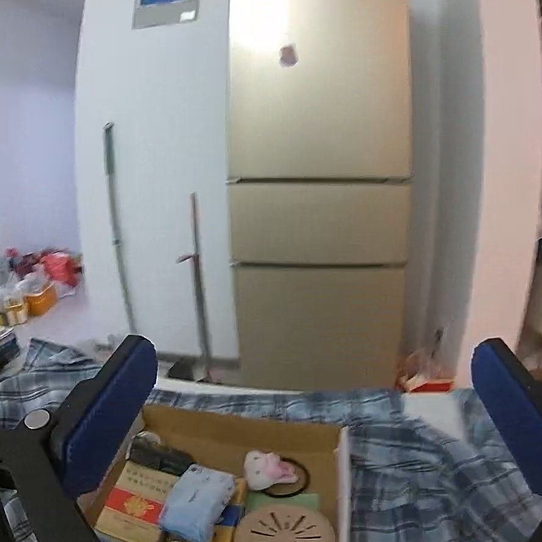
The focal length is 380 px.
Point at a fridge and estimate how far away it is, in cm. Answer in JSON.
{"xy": [320, 57], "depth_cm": 98.0}
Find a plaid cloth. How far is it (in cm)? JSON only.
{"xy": [446, 513], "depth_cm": 25.4}
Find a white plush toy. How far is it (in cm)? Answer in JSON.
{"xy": [263, 469], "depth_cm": 30.4}
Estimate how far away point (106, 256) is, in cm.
166.6
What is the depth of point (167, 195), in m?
1.592
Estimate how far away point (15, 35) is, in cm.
206.1
